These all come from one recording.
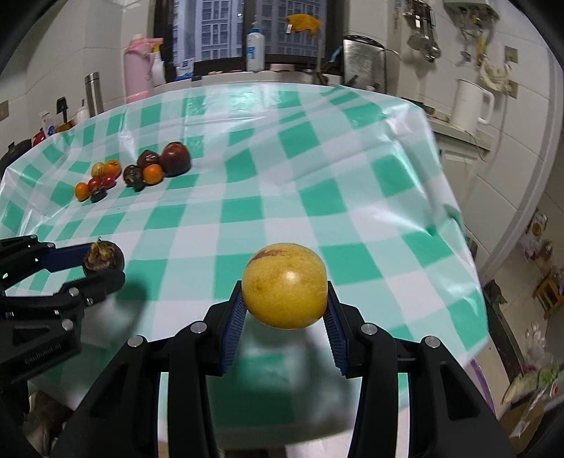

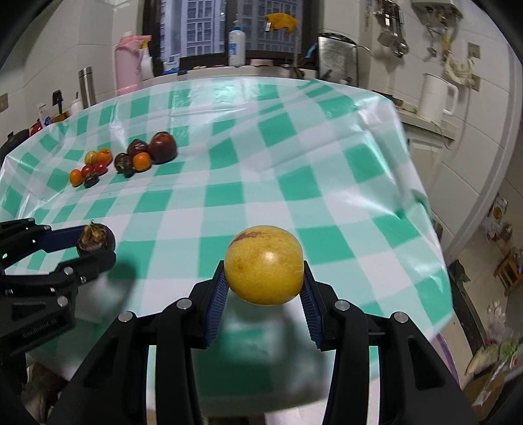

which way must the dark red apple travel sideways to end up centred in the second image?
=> Right.
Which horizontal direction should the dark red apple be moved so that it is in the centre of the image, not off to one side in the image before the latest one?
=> Right.
